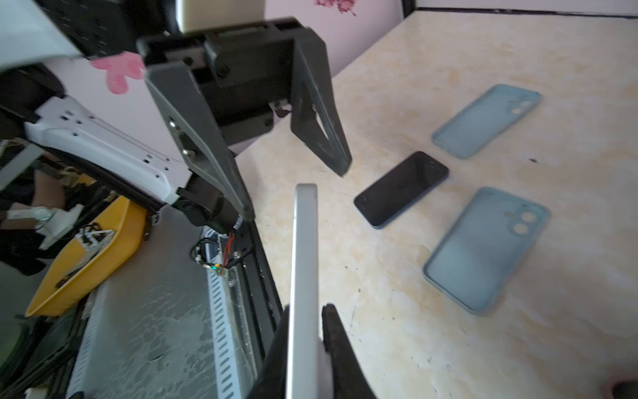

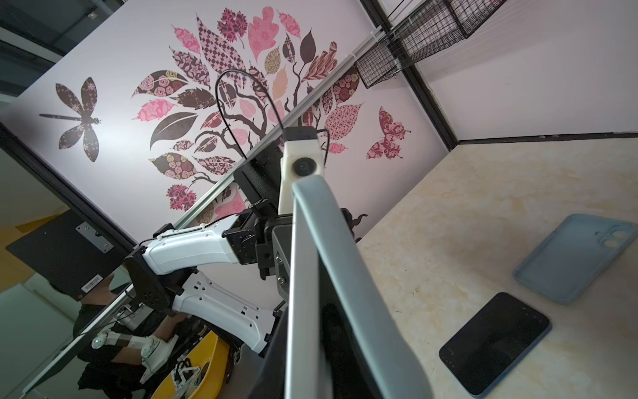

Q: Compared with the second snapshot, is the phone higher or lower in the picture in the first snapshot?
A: higher
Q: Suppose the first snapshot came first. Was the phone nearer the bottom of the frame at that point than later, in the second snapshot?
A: no
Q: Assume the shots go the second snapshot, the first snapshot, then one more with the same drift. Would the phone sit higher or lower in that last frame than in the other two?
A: higher
